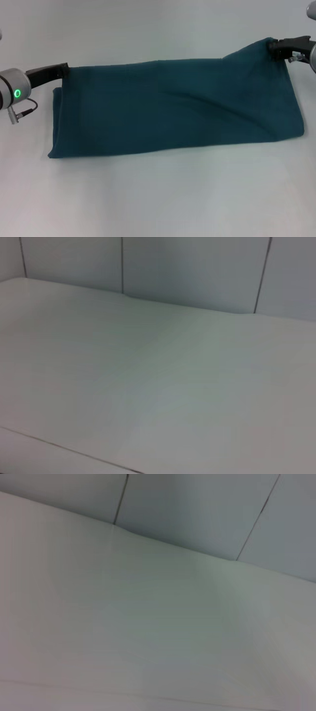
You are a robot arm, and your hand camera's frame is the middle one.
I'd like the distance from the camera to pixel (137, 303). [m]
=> 0.846
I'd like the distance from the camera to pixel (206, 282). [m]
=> 0.801
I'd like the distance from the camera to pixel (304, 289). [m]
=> 0.729
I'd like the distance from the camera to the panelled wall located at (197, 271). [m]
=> 0.796
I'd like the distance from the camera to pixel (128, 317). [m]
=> 0.755
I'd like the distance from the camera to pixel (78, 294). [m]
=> 0.891
